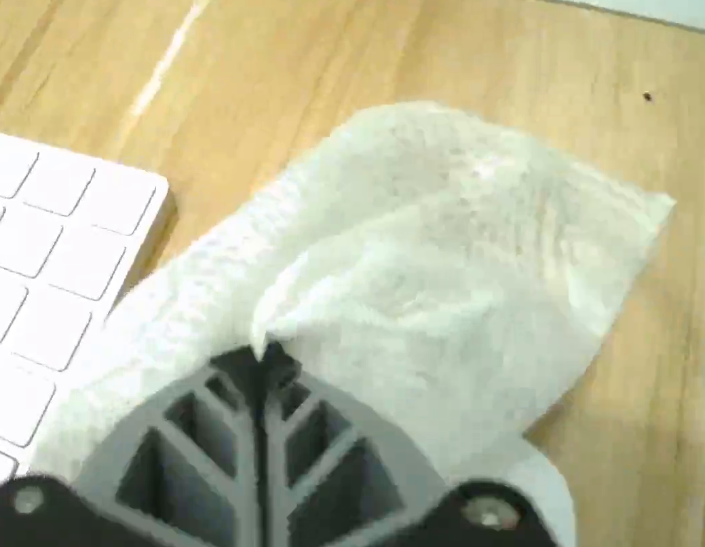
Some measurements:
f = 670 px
- Tell me how far into the scene the surface at (435, 358) sits, measured from the camera.
- Around 0.132 meters.
- Could you estimate how far the surface at (544, 190) is from the camera?
- Around 0.157 meters.
- Can you measure the surface at (512, 348) to the surface at (284, 342)?
- Around 0.046 meters.
- Of the surface at (172, 490) and the surface at (284, 342), which lies nearer to the camera?
- The surface at (172, 490).
- Give the depth of the surface at (512, 348) relative to the camera.
- Around 0.137 meters.
- Range to the surface at (267, 222)?
- Around 0.139 meters.
- How far is the surface at (114, 336) from where the picture was taken?
- Around 0.136 meters.
- Tell me how far it is between the surface at (544, 190) and the surface at (114, 336).
- Around 0.103 meters.
